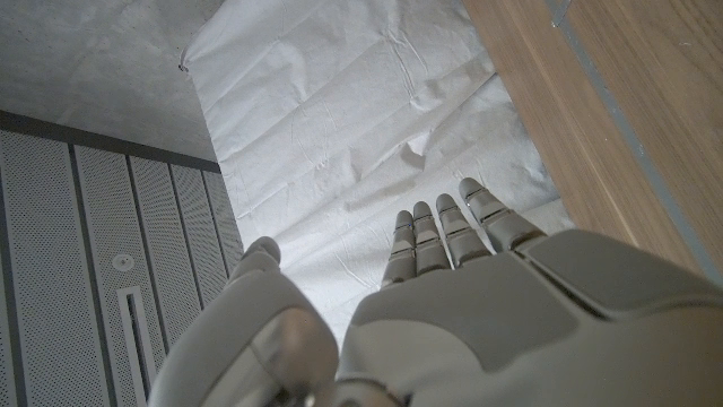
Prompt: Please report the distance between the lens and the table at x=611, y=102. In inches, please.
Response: 11.5 inches.

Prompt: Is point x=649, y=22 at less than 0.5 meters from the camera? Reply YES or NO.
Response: YES.

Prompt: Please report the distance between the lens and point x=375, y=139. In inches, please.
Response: 27.6 inches.

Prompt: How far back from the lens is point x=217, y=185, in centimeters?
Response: 168.5 centimeters.

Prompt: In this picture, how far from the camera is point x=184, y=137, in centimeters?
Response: 142.0 centimeters.

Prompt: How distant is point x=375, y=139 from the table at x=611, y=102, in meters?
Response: 0.487 meters.

